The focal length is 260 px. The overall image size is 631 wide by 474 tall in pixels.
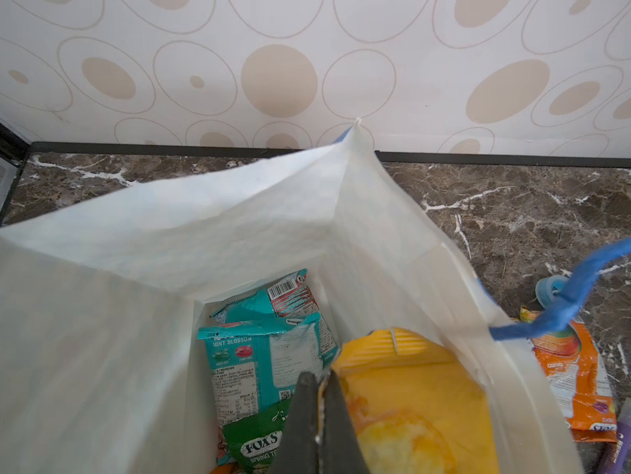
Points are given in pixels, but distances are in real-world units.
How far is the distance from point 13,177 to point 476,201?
0.774 meters

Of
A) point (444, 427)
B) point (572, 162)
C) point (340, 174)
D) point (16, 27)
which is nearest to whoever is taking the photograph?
point (444, 427)

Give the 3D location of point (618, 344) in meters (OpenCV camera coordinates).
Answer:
(0.430, 0.142, 0.373)

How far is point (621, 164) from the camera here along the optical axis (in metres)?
0.495

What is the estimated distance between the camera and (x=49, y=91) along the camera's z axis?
14.21 inches

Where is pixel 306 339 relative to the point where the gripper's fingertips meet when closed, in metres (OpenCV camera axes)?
(-0.010, 0.058, 0.208)

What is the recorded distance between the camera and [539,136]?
1.532 ft

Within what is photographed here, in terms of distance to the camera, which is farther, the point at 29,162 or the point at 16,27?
the point at 29,162

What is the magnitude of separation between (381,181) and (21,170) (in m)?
0.571

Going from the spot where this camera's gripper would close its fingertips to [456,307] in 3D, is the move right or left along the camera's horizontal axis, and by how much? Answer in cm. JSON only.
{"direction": "right", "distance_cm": 6.0}

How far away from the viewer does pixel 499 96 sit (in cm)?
39.6

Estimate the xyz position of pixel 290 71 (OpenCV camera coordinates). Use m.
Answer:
(-0.034, -0.204, 0.351)

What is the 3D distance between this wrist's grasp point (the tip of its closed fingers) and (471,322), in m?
0.066

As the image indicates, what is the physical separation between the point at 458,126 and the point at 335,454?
50.3cm

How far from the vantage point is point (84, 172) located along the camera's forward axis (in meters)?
0.406

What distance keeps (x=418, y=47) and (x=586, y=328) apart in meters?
0.399

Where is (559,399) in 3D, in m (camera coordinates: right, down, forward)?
(0.296, 0.184, 0.319)

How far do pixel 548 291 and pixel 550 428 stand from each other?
15.15 inches

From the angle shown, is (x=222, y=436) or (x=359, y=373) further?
(x=222, y=436)

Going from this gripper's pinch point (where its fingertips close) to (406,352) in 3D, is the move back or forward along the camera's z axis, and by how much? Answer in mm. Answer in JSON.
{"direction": "forward", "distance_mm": 19}

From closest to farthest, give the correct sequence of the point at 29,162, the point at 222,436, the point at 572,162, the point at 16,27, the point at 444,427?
the point at 444,427
the point at 222,436
the point at 16,27
the point at 29,162
the point at 572,162

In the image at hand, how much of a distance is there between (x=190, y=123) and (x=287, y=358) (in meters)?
0.361

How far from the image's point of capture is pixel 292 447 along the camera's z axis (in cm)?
6.2

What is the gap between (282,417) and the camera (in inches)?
10.76

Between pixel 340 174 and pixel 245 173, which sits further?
pixel 340 174

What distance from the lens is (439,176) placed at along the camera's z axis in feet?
1.474

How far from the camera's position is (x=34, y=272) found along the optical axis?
0.110m
